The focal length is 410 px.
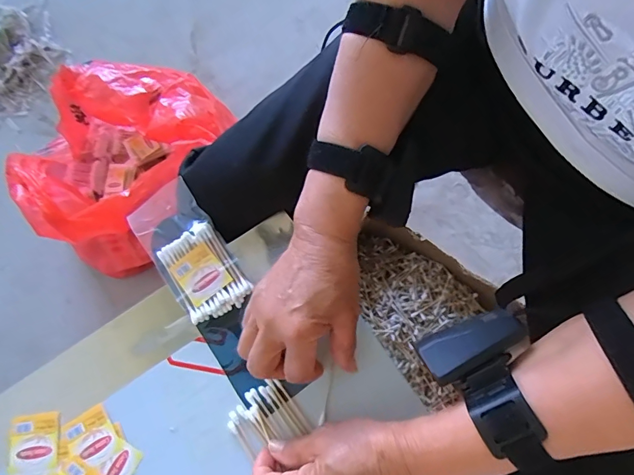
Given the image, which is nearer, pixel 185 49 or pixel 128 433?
pixel 128 433

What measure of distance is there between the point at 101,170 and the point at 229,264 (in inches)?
21.39

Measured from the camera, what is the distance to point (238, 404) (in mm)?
348

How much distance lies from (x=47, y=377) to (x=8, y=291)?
626 millimetres

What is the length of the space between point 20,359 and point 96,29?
0.861 metres

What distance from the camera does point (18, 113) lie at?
95.0cm

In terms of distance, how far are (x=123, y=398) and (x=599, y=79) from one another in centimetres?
40.1

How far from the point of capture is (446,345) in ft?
0.931

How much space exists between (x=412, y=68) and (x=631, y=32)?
0.444ft

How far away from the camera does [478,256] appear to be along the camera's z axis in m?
0.827

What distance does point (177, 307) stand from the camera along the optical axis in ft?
1.208

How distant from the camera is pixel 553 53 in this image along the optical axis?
7.92 inches

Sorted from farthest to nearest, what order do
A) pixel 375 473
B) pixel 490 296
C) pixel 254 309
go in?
1. pixel 490 296
2. pixel 254 309
3. pixel 375 473

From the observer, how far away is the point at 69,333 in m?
0.869

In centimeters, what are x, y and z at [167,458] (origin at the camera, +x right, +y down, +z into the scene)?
(-12.4, 18.4, 34.0)

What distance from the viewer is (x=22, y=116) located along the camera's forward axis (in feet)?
3.117

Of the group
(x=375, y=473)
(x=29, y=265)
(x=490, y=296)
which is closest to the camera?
(x=375, y=473)

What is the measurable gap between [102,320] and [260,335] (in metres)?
0.735

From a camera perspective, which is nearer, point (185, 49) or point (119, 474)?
point (119, 474)

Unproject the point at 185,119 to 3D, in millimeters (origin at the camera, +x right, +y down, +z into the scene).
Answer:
(-208, -187, 648)

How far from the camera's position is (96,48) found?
113.8cm

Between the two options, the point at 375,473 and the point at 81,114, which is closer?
the point at 375,473

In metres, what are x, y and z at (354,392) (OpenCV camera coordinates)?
(0.032, 0.134, 0.352)
